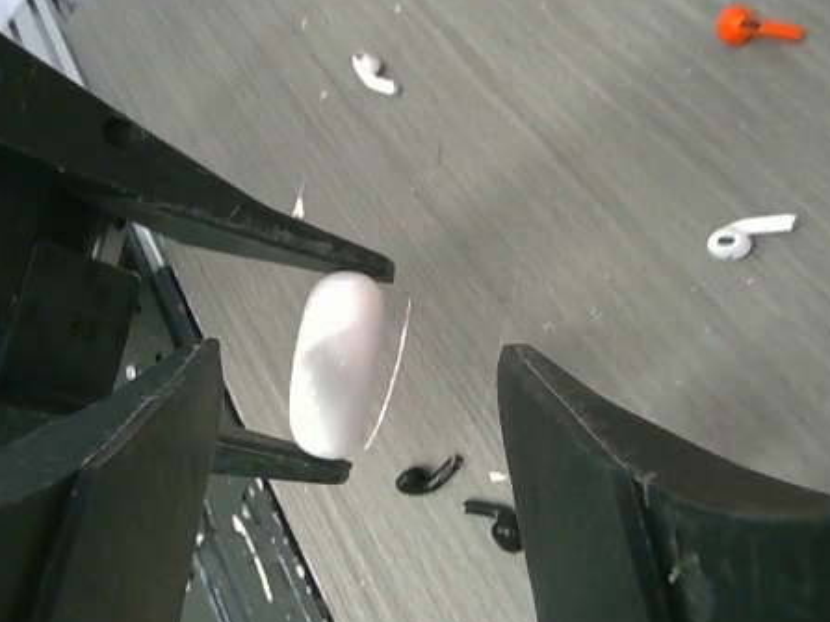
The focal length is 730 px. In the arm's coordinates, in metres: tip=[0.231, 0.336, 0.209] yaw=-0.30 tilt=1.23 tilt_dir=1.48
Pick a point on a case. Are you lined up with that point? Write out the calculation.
Case: pixel (338, 359)
Spot straight below the gripper: (607, 427)
Offset right in the picture ≈ -0.017 m
Offset up in the picture ≈ 0.005 m
Picture right, in the arm's axes = (cos(yaw), sin(yaw)) = (cos(-0.30), sin(-0.30)) = (0.955, -0.296)
Picture up, in the arm's axes = (-sin(yaw), cos(yaw)) = (0.296, 0.955)
Move = offset right × picture right + offset up × picture up = -0.017 × (0.955, -0.296) + 0.005 × (0.296, 0.955) = (-0.015, 0.010) m
New position = tip + move = (0.231, 0.336) + (-0.015, 0.010) = (0.216, 0.346) m
Length of the move = √((-0.015)² + 0.010²) = 0.018 m
Lined up (within 0.02 m)? 0.018 < 0.02, so yes
